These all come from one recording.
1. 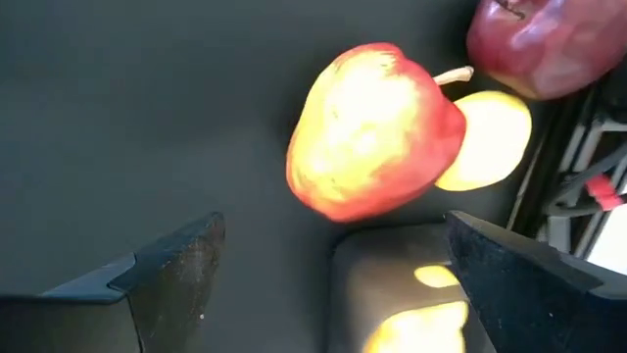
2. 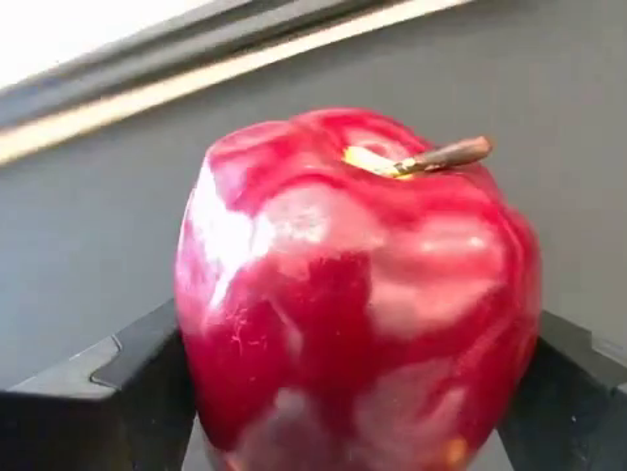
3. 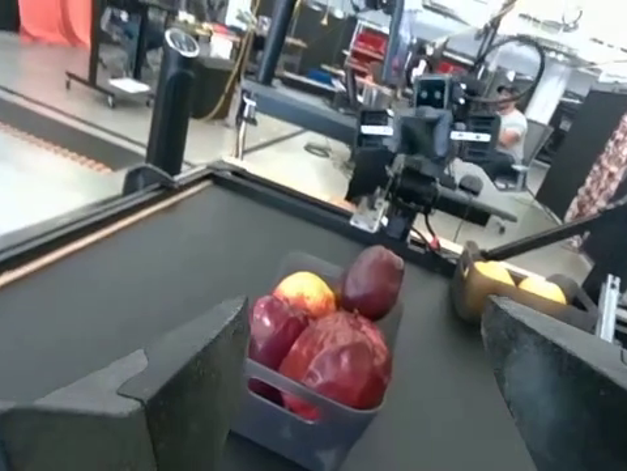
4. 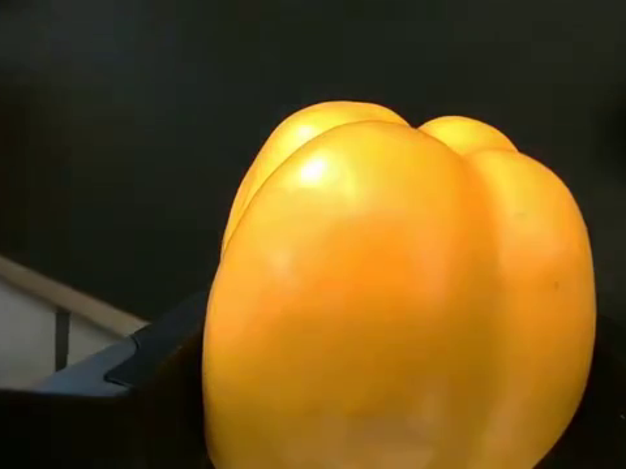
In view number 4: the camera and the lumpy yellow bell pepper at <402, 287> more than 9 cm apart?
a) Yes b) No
b) No
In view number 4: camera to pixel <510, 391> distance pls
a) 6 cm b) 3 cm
a) 6 cm
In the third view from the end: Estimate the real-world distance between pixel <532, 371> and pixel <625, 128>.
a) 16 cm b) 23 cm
a) 16 cm
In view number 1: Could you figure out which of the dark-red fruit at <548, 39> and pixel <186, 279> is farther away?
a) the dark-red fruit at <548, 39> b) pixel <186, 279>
a) the dark-red fruit at <548, 39>
